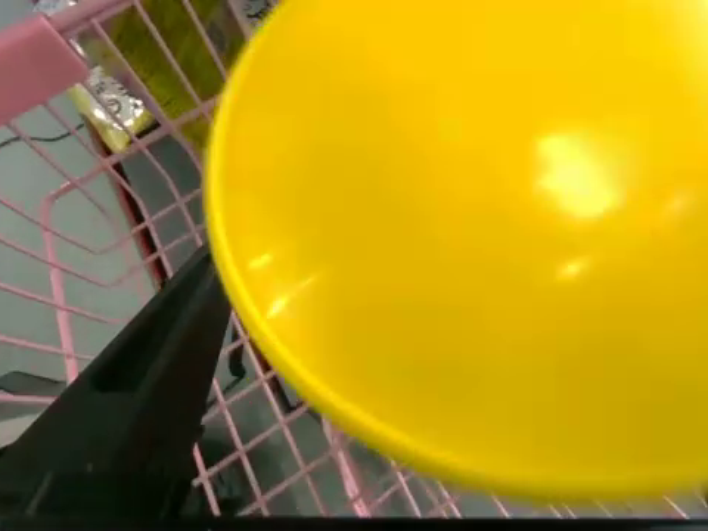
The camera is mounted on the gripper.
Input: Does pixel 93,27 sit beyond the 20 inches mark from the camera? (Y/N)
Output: N.
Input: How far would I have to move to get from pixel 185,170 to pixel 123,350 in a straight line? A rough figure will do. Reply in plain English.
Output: ~16 inches
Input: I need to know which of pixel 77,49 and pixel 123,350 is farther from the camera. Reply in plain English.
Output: The more distant is pixel 77,49.
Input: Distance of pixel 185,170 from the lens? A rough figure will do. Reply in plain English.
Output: The depth is 18 inches.
